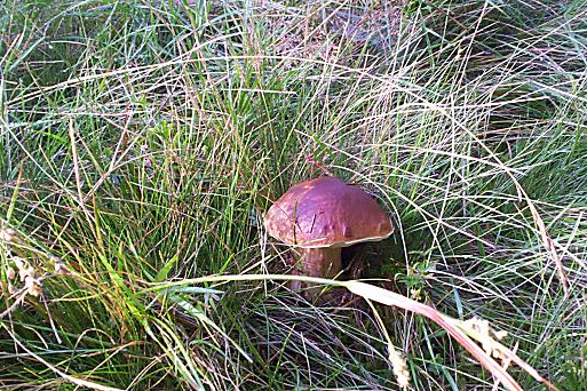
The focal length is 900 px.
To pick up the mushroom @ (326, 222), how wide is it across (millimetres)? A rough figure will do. 130mm
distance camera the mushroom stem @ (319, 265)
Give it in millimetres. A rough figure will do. 1019mm
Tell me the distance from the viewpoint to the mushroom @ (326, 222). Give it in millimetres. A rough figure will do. 925mm
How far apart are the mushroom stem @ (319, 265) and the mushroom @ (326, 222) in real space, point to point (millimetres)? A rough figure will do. 106mm
